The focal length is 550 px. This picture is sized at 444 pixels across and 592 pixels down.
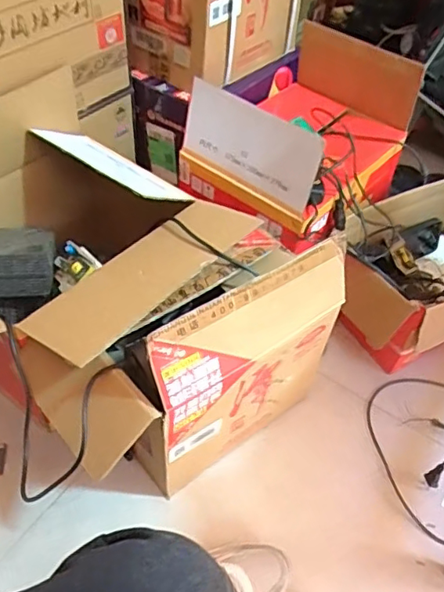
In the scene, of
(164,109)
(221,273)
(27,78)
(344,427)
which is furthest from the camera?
(164,109)

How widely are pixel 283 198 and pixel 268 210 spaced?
0.04 metres

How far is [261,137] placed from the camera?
915 mm

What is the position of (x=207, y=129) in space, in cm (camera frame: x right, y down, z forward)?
(-2.4, -29.0, 95.9)

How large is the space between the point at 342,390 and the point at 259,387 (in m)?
0.27

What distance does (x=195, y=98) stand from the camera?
95.3cm

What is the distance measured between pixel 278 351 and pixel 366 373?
36.9 cm

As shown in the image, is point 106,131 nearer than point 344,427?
No

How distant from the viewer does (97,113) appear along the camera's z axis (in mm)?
1057

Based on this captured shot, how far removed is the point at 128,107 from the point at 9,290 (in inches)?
19.17

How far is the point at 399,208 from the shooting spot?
1113 millimetres

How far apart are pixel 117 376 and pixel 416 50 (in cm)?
122.3

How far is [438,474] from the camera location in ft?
2.88

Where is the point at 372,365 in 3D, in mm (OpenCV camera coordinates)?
(292, 135, 1060)

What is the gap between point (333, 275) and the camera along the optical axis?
741 millimetres

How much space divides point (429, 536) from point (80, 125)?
0.93 m

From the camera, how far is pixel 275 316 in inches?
27.83

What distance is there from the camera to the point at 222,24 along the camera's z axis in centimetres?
99.0

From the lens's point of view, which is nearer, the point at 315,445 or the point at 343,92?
the point at 315,445

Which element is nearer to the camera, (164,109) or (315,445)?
(315,445)

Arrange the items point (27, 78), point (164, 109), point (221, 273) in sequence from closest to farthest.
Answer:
point (221, 273) → point (27, 78) → point (164, 109)

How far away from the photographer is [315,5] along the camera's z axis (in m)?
1.66

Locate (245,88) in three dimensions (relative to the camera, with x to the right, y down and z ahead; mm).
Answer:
(47, -415, 1099)
